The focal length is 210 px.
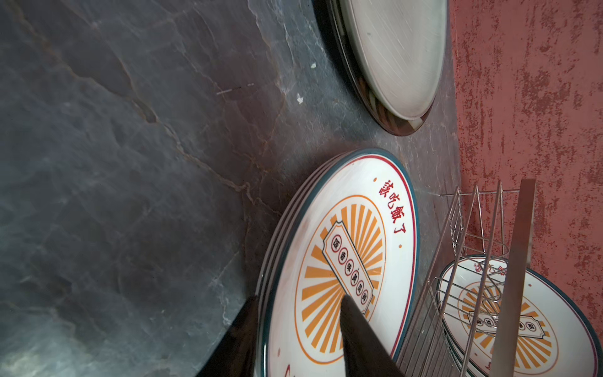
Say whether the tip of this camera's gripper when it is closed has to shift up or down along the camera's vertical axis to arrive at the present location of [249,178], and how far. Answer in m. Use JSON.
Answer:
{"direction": "up", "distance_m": 0.056}

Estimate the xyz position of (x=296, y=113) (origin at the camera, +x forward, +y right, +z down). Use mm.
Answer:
(152, -2, -50)

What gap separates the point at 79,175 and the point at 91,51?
0.150 feet

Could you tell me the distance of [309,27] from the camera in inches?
6.10

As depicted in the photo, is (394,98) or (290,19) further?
(394,98)

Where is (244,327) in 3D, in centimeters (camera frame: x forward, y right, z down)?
(7.5, -1.9, 4.6)

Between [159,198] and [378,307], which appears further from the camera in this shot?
[378,307]

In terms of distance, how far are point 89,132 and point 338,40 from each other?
0.462 feet

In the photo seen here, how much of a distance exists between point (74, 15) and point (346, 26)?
0.133m

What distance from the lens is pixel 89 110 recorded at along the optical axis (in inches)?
3.28

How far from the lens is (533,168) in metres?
0.399

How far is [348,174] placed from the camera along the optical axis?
15.0 cm

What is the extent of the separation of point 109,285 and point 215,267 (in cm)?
4.5

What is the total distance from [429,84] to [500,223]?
0.437 metres

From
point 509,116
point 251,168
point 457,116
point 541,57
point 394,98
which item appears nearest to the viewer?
point 251,168

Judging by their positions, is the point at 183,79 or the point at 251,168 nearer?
the point at 183,79

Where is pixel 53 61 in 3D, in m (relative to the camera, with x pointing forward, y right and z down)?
(0.077, -0.089, -0.043)

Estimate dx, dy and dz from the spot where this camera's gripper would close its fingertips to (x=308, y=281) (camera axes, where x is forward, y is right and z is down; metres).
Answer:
(0.048, 0.007, 0.008)

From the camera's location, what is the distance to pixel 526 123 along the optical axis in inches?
14.90

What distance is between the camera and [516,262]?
8.83 inches

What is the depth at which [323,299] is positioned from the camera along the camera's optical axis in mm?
153

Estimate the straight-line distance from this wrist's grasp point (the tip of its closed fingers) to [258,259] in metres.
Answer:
0.052

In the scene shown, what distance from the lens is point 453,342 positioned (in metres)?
0.309

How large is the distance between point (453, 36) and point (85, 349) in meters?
0.581

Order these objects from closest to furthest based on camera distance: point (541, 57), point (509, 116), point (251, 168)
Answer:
point (251, 168) → point (541, 57) → point (509, 116)

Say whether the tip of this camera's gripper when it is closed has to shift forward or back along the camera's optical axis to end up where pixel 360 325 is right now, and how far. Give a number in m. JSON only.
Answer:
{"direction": "back", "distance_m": 0.019}

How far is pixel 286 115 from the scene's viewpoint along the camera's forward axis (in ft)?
0.480
